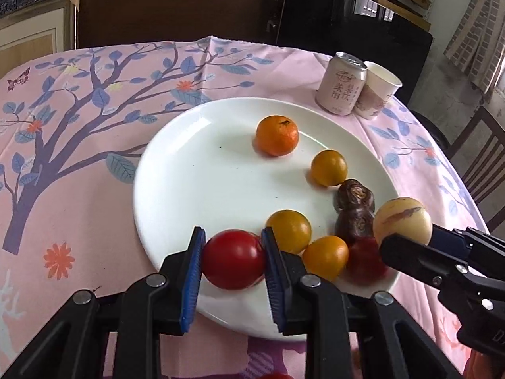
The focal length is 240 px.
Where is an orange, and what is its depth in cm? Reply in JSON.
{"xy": [276, 134], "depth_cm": 23.8}
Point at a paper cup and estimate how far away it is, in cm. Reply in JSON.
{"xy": [382, 84], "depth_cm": 30.8}
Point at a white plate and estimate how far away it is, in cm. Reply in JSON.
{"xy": [201, 172], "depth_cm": 23.4}
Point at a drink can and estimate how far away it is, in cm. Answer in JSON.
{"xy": [342, 84], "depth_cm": 31.8}
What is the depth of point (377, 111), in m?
0.352
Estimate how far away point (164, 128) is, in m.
0.224
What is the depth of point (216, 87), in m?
0.346
